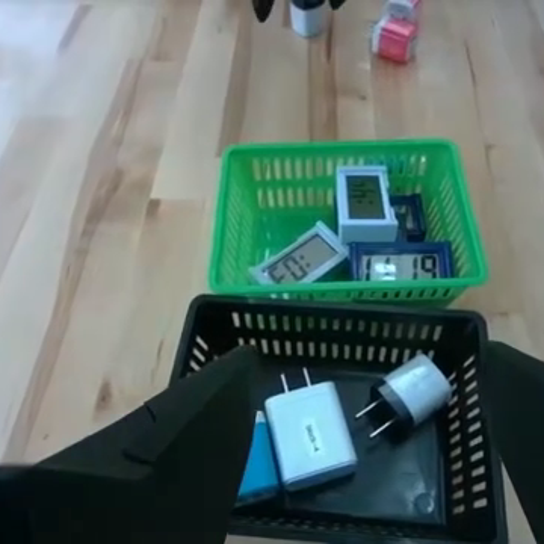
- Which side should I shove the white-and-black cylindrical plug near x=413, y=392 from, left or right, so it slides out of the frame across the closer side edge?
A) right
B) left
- B
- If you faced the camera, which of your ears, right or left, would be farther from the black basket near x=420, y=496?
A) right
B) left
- A
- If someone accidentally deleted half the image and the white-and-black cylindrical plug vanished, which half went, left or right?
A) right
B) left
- A
